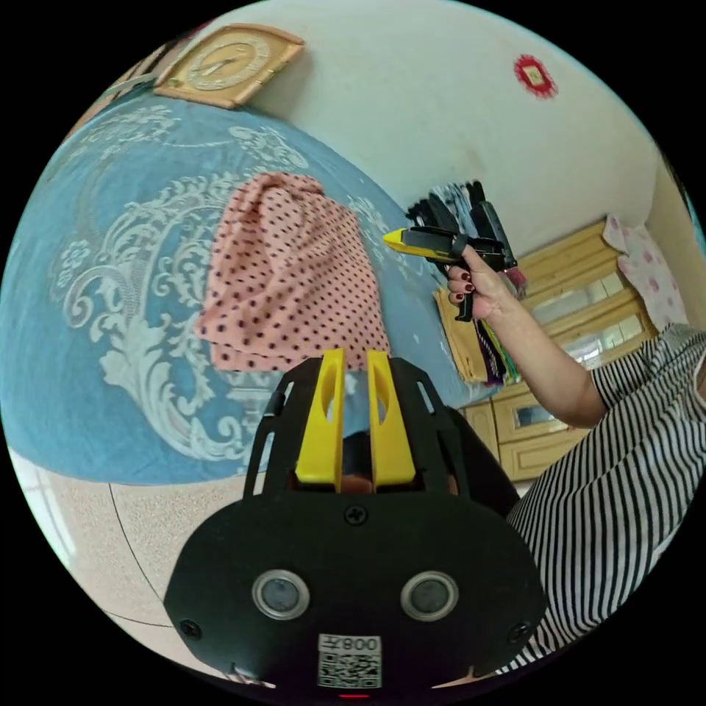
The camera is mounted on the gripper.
Comparing point [454, 187] with point [323, 232], the nearer to the camera is point [323, 232].
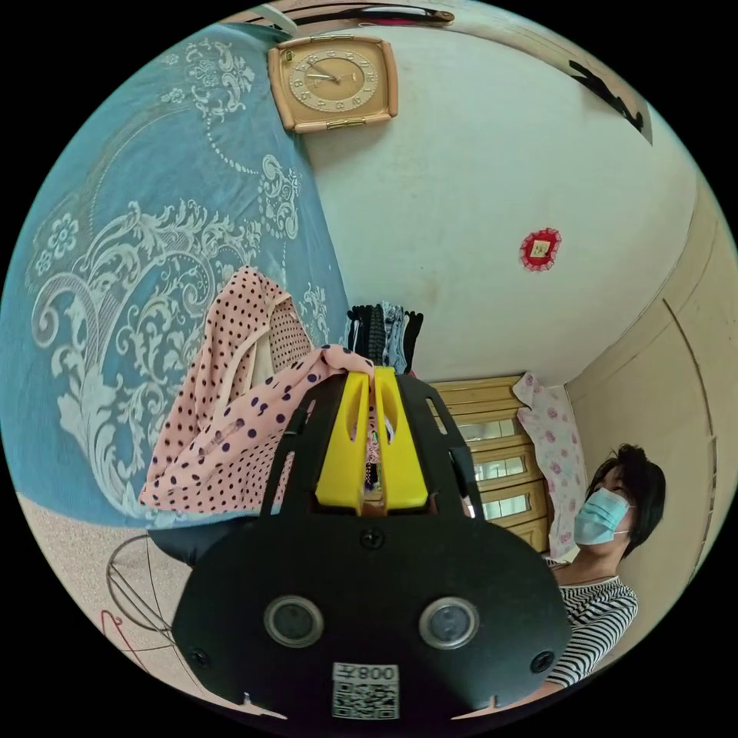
Comparing point [298, 309] with point [410, 327], the nearer to the camera is point [298, 309].
